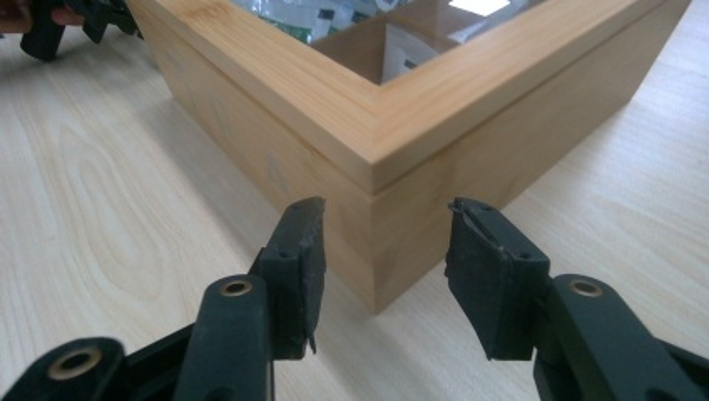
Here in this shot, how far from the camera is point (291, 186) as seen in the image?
14.6cm

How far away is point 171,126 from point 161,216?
82mm

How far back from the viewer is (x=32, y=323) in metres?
0.159

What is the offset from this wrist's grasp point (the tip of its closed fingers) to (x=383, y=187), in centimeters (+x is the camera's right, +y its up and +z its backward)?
(-0.1, 1.0, 1.4)

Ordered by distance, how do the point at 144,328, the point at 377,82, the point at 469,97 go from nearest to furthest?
the point at 469,97, the point at 144,328, the point at 377,82

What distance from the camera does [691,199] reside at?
183 millimetres

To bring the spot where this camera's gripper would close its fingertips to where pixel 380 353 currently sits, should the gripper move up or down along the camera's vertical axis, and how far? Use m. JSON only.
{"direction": "down", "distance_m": 0.053}

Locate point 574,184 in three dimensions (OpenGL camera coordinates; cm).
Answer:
(11.8, 0.8, -19.3)

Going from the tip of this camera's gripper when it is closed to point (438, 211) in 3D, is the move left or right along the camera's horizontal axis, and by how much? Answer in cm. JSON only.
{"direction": "right", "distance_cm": 2.2}

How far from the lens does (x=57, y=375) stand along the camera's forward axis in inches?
1.99

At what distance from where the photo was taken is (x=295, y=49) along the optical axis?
127 millimetres

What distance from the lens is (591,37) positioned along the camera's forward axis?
0.424ft

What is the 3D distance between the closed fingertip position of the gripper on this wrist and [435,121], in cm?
3.4

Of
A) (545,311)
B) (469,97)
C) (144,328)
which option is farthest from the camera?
(144,328)

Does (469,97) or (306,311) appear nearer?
(306,311)

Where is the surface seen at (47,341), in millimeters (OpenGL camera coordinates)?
(-130, -60, -153)

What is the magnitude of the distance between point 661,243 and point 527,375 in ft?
0.317

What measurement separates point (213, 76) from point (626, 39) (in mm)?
181

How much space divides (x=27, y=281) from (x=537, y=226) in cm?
24.7

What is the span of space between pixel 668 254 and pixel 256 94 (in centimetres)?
19.1

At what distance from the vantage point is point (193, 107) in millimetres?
229

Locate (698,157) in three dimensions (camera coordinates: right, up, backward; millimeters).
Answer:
(192, 24, -202)

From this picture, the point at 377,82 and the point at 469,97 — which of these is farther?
the point at 377,82

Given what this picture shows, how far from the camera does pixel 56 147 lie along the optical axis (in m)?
0.238

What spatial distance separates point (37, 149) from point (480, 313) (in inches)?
11.46

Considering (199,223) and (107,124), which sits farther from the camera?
(107,124)

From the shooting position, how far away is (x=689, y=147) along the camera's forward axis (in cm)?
20.7
